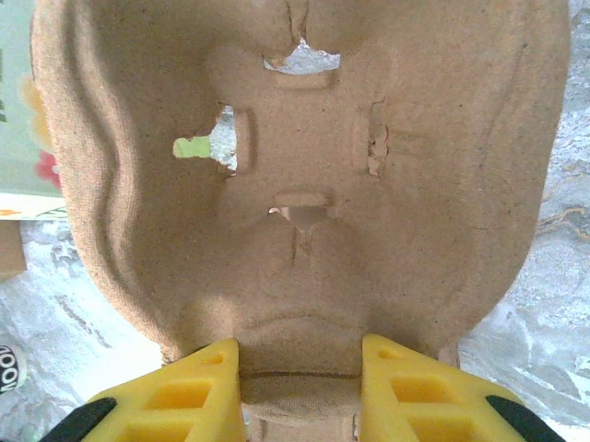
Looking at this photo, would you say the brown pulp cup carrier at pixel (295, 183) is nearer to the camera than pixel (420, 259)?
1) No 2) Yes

1

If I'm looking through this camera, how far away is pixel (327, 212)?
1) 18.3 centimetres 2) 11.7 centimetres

2

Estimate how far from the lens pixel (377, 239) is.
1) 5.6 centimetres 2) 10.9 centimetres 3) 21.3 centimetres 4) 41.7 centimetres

2

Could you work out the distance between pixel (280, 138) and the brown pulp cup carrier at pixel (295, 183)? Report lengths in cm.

1.5 centimetres.

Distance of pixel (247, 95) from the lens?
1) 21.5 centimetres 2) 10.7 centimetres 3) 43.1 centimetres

2

